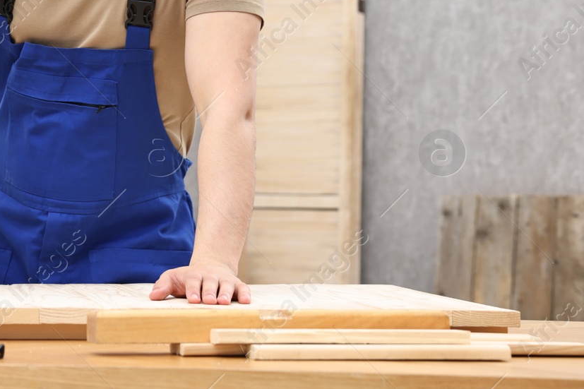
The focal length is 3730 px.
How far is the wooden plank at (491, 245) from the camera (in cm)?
682.7
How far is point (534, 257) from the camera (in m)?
6.747
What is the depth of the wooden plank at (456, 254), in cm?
695.9
